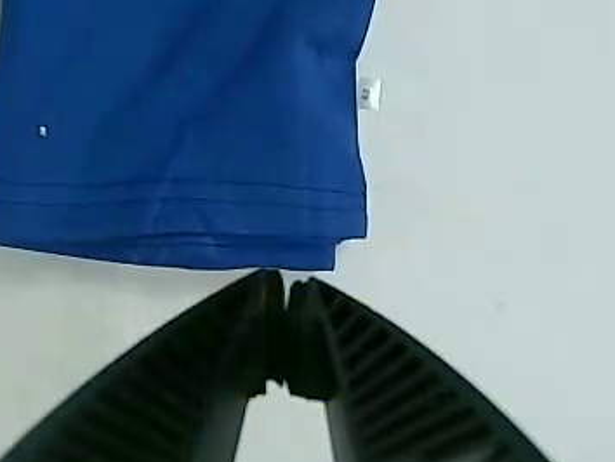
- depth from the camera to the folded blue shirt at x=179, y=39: 11 inches
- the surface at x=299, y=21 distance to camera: 12 inches
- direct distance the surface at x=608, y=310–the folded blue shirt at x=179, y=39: 9 inches
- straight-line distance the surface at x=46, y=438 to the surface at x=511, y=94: 12 inches
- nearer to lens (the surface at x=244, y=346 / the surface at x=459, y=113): The surface at x=244, y=346
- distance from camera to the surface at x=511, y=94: 14 inches
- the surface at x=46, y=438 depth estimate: 4 inches
